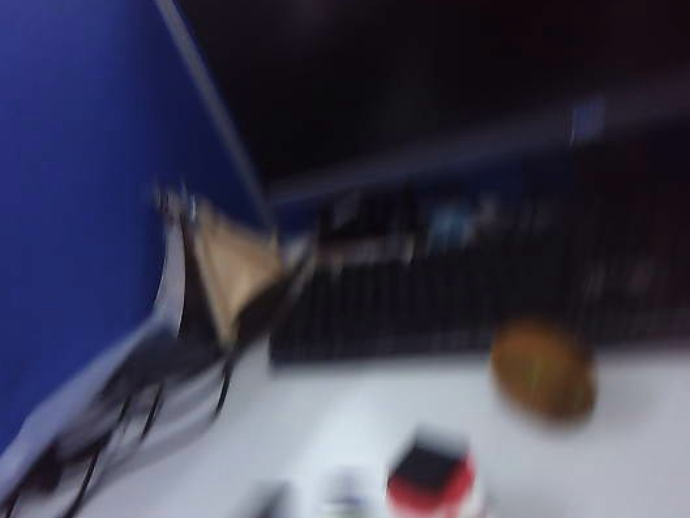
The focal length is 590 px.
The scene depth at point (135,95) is 74.4 centimetres.
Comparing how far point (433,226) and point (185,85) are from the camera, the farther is point (185,85).
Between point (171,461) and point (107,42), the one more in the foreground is point (171,461).
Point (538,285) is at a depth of 47.0 centimetres.
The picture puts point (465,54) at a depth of 45.6 centimetres.
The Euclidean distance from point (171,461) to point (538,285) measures 34.6 centimetres.
